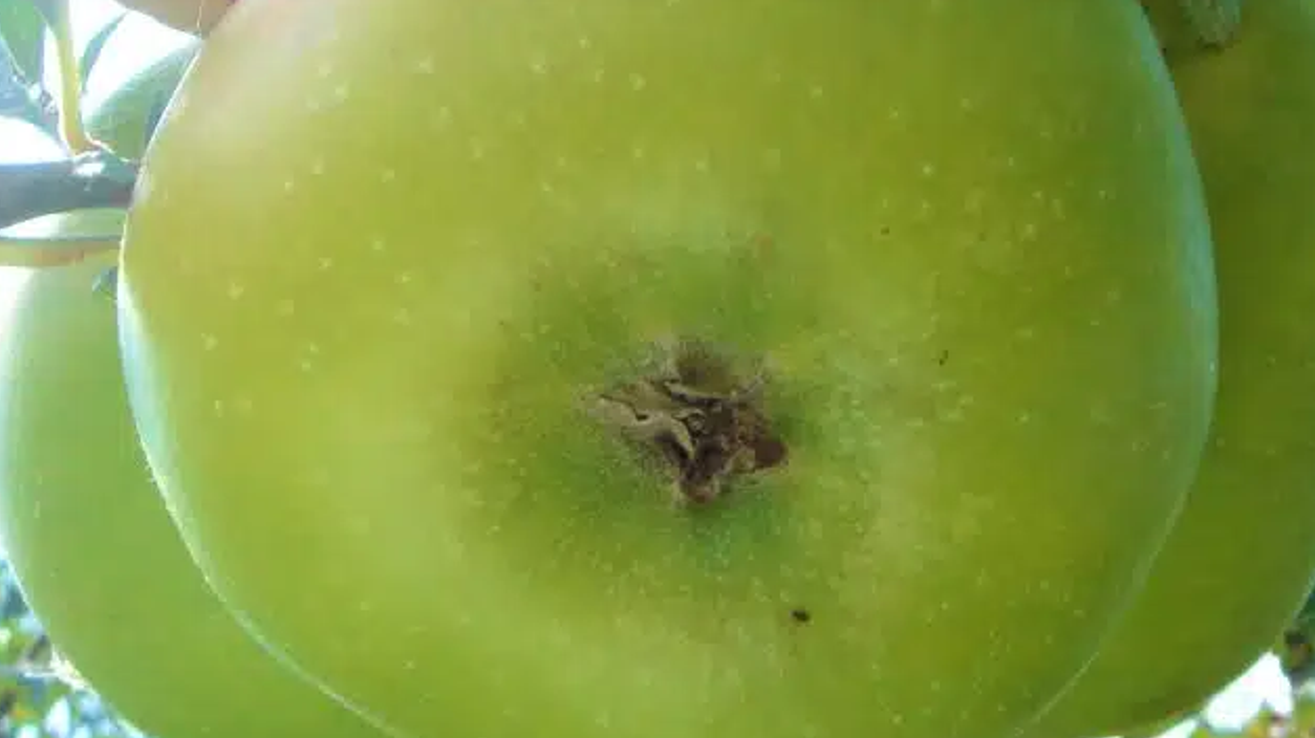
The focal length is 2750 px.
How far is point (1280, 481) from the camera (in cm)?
25.0
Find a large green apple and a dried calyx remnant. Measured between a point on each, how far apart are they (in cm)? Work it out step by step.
Large green apple: at (682, 309), depth ≈ 19.5 cm
Dried calyx remnant: at (695, 422), depth ≈ 19.9 cm
Offset in the image plane ≈ 0.8 cm
Depth offset = 19.9 - 19.5 = 0.4 cm
Distance = √(offset in the image plane² + depth offset²) = √(0.8² + 0.4²) = 0.9 cm
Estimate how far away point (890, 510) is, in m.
0.20
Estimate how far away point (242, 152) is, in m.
0.20
